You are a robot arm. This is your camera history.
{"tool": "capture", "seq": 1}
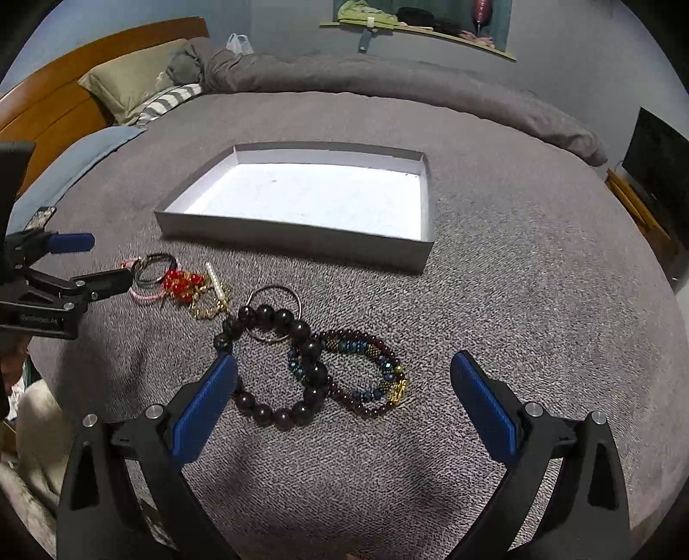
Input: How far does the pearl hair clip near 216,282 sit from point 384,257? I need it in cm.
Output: 13.8 centimetres
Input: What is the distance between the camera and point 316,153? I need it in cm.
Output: 34.3 centimetres
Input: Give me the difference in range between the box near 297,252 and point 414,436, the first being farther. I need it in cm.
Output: 8.6 centimetres
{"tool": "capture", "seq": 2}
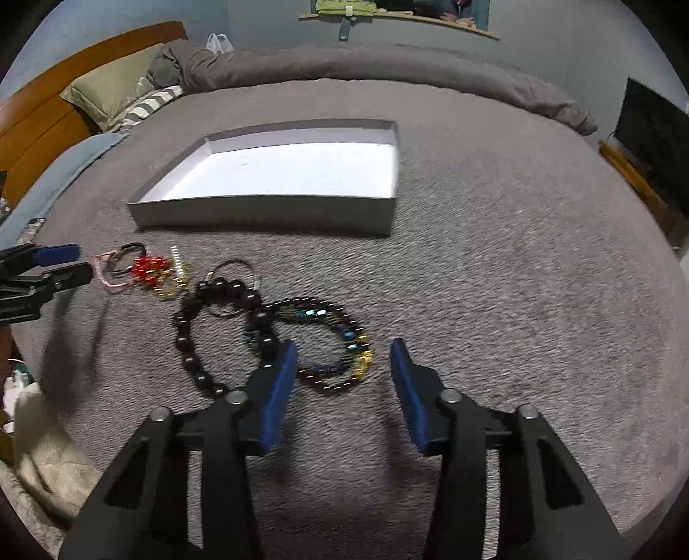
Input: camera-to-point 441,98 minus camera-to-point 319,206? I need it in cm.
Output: 31.8 centimetres
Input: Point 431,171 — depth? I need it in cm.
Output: 27.0 centimetres
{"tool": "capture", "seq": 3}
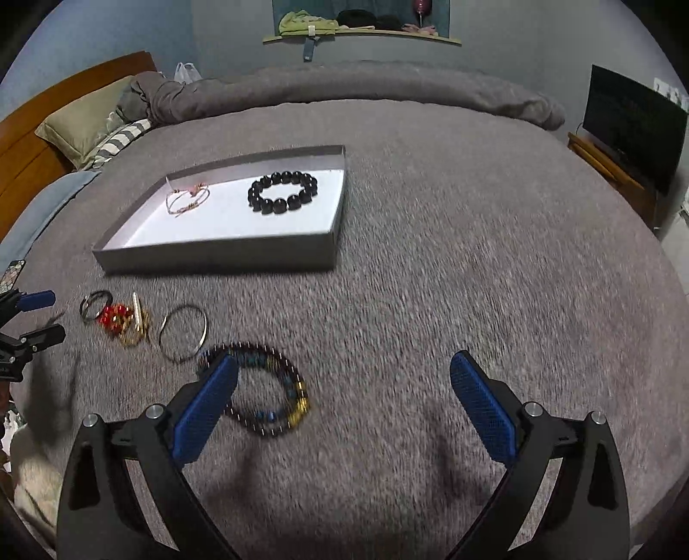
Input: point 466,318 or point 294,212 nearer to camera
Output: Point 466,318
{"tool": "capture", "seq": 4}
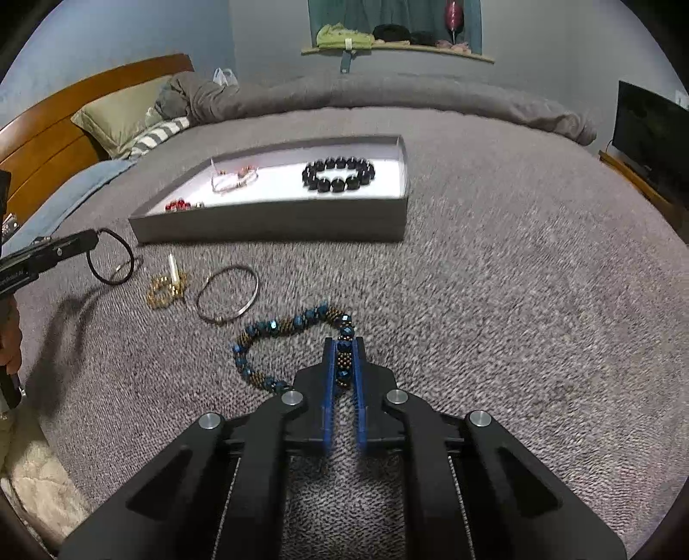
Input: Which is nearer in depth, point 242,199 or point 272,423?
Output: Point 272,423
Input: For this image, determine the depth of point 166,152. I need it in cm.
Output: 64.1 centimetres
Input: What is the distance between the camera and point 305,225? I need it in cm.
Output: 18.9 centimetres
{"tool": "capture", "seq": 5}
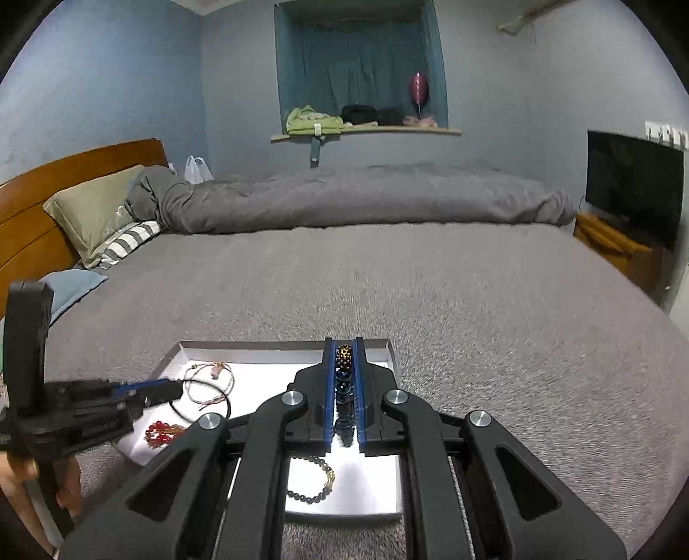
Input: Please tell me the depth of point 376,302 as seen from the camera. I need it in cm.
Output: 41.5 centimetres
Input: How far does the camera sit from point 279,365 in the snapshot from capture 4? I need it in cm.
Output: 12.7 centimetres
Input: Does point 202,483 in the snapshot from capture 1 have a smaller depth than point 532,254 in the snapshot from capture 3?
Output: Yes
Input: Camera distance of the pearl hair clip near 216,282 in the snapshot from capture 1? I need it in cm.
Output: 19.9 centimetres
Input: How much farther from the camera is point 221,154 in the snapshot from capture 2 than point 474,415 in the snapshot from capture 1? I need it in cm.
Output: 25.8 centimetres
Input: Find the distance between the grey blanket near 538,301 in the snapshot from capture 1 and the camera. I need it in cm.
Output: 19.5 centimetres
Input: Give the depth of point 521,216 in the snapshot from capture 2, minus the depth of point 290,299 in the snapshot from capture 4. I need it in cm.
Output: 6.3 centimetres
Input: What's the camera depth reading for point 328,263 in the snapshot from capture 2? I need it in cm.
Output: 18.4 centimetres
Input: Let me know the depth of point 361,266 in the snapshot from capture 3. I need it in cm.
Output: 20.0 centimetres
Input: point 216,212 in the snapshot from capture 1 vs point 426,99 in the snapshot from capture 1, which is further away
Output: Point 426,99 in the snapshot from capture 1
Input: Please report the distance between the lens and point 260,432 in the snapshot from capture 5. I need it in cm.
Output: 6.1 centimetres
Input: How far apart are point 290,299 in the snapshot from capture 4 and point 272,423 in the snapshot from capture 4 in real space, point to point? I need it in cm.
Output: 9.1 centimetres
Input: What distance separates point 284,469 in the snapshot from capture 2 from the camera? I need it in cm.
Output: 11.8 centimetres
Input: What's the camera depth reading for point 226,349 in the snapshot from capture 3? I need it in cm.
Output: 15.8 centimetres
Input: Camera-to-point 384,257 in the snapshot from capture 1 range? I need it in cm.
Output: 21.2 centimetres
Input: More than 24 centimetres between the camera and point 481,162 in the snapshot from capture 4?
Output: Yes
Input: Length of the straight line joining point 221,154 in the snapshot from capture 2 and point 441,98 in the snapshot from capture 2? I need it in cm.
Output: 52.9 centimetres
